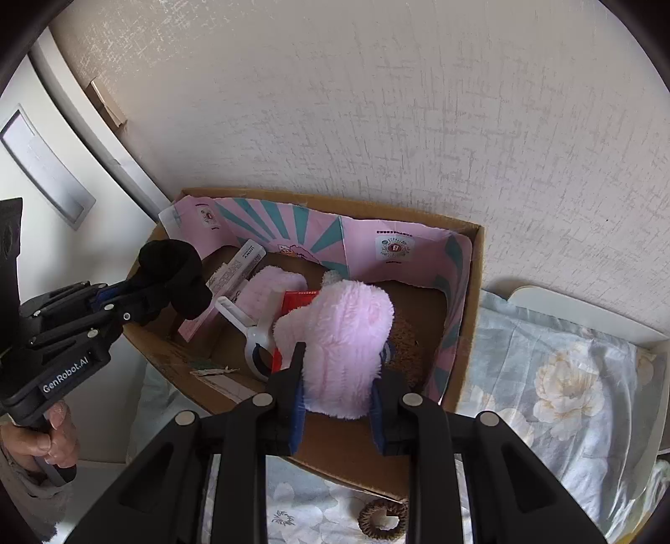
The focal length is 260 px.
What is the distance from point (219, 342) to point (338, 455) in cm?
19.2

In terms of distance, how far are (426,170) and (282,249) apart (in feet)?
0.549

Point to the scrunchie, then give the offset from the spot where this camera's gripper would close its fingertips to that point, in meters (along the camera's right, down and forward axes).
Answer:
(176,280), offset (-0.128, -0.040, 0.049)

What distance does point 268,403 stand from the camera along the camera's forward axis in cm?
7.5

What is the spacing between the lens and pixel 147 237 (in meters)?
0.274

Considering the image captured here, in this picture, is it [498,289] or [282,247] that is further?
[282,247]

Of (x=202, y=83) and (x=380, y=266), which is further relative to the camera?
(x=380, y=266)

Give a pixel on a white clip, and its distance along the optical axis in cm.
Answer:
[251,331], 20.3 cm

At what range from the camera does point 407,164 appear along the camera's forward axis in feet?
0.468

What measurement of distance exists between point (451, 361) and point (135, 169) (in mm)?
360

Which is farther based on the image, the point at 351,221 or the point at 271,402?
the point at 351,221

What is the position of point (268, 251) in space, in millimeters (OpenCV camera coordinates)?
(-74, -37, 276)

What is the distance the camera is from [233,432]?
2.41 inches

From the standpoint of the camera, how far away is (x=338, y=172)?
0.564 feet

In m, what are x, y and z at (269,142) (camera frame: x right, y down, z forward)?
(-0.049, -0.106, 0.166)

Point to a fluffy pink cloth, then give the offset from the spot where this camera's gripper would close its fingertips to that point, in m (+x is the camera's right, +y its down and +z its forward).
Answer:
(344,335), offset (0.002, -0.016, -0.025)

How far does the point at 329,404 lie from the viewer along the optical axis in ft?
0.319

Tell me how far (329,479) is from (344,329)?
0.077 metres

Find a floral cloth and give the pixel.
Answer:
(565,377)

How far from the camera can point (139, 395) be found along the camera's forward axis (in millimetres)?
256

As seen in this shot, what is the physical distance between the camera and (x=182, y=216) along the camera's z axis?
0.821 ft

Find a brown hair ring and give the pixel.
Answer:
(381, 519)
